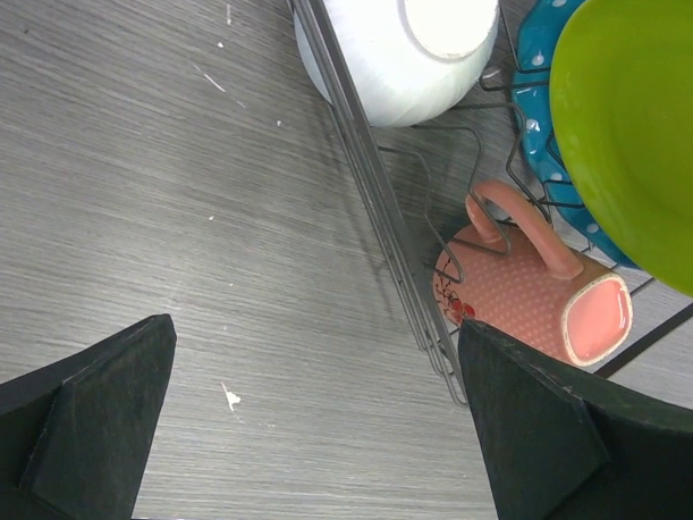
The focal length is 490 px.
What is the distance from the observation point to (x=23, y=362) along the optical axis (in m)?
0.279

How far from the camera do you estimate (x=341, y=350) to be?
36.4cm

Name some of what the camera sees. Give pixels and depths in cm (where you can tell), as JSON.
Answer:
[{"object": "table", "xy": [69, 162], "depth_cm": 26.6}, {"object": "dish rack", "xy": [374, 190]}]

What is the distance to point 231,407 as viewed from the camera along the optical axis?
33.9 cm

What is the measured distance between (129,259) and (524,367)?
0.254 meters

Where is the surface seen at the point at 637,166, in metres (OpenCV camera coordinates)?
(0.152, -0.049, 0.263)

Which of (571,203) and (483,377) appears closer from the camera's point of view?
(483,377)

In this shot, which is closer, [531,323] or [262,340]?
[531,323]

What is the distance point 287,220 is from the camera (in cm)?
32.5

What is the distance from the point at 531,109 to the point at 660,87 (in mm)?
132

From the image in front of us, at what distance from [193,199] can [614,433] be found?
0.270 meters

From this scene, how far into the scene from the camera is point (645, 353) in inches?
19.93

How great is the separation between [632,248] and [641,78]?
91 millimetres

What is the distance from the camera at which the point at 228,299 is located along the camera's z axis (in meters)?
0.321

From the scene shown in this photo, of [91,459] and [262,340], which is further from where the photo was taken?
[262,340]

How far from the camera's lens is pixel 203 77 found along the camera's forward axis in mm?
284

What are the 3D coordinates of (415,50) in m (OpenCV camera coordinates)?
(0.034, -0.103, 0.243)

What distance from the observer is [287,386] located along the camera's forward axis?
0.353 m
